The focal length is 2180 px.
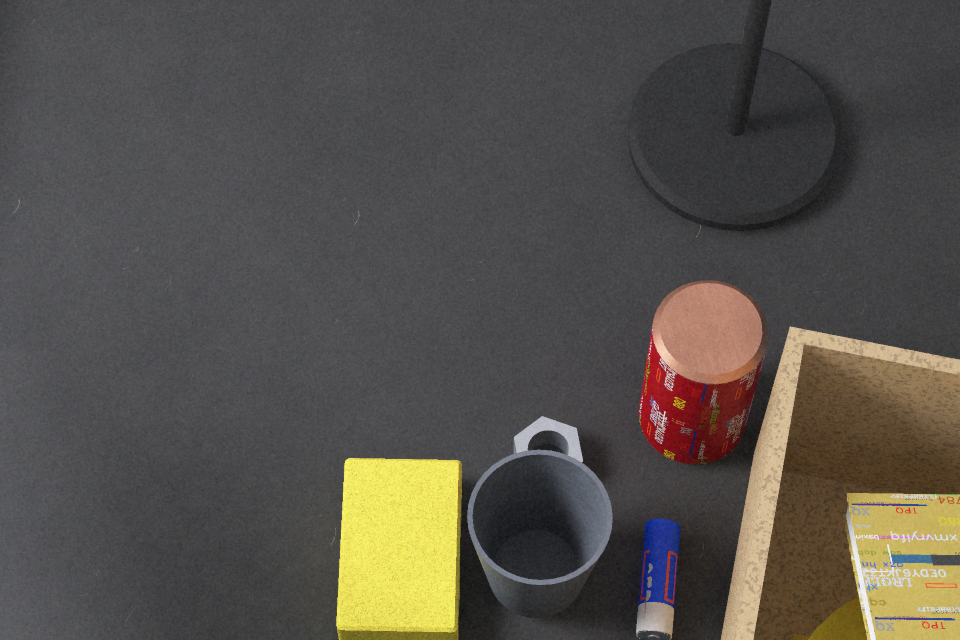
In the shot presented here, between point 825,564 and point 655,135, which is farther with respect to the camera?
point 655,135

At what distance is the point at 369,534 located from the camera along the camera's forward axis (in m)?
1.269

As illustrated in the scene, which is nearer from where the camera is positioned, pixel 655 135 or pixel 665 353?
pixel 665 353

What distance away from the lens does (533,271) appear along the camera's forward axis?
4.549 ft

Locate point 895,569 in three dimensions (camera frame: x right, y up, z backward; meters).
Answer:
(0.215, -0.129, -1.124)

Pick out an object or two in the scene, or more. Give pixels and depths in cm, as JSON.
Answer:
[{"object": "cup", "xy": [539, 529], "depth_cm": 130.1}, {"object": "can", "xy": [702, 371], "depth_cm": 121.9}]

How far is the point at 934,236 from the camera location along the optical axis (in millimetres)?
1399

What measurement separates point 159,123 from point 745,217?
389 mm

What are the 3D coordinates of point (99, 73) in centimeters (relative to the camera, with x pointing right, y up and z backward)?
(-25.4, 16.5, -145.4)

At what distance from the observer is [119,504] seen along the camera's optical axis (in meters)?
1.313

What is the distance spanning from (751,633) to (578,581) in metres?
0.147

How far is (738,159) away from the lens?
4.606 feet

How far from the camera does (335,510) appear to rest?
1.311m

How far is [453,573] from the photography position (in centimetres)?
125.8

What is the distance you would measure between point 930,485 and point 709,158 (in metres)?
0.260

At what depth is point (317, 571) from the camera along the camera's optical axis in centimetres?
129.3

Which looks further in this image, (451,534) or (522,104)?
(522,104)

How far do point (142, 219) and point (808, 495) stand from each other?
18.05 inches
